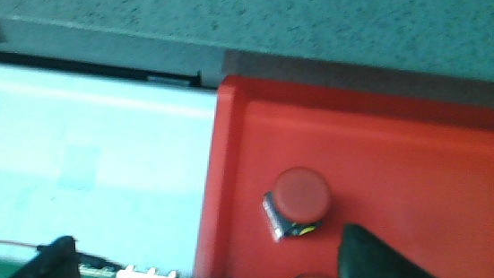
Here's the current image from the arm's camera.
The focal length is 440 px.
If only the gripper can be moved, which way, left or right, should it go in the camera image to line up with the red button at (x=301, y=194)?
Right.
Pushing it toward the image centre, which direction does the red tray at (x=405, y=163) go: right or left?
Left.
